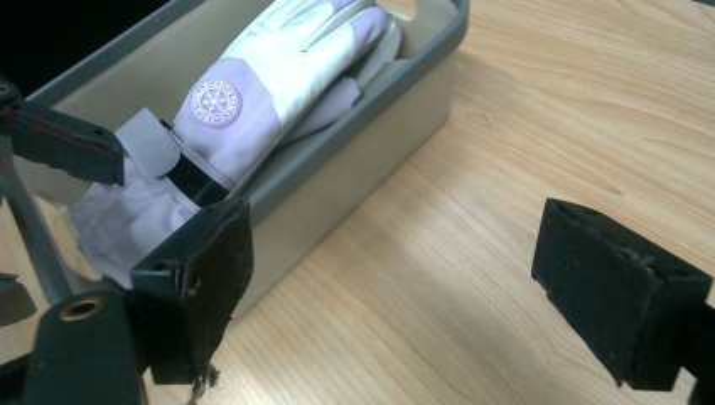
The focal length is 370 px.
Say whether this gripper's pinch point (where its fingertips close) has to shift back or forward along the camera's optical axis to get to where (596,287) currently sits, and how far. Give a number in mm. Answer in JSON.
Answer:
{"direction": "back", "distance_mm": 38}

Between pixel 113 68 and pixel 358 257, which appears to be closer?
pixel 358 257

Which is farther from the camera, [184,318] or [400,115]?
[400,115]

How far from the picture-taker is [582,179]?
23.5 centimetres

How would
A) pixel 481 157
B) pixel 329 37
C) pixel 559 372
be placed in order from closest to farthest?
pixel 559 372 → pixel 329 37 → pixel 481 157

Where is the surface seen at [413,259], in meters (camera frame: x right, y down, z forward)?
(0.036, 0.036, 0.230)

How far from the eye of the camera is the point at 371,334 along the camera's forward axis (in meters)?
0.212

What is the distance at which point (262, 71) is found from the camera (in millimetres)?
223

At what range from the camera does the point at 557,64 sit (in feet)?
0.934

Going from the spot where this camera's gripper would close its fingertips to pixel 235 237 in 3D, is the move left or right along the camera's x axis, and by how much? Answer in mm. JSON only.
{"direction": "left", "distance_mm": 36}

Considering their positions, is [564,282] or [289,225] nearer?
[564,282]

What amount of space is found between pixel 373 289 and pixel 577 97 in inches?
8.03

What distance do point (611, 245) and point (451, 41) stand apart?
0.163 m

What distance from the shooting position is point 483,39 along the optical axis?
1.029ft

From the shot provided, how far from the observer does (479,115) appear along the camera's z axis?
275mm

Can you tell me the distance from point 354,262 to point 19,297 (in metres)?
0.163

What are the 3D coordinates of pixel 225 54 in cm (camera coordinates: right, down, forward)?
(-8.6, -9.6, 23.9)

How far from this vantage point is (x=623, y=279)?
67 millimetres

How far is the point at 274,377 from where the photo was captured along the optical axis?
0.691ft

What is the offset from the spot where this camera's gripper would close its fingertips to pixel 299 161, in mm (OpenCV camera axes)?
(-36, -26, 58)

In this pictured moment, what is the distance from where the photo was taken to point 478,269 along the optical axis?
219 mm

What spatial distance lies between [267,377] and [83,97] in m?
0.231

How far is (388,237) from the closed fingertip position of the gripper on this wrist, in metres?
0.130

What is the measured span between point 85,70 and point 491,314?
1.017 ft

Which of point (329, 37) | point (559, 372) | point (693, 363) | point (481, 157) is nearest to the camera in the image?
point (693, 363)

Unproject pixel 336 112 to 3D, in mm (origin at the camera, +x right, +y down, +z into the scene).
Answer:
(-13, -57, 231)

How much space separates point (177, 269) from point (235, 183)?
0.483ft
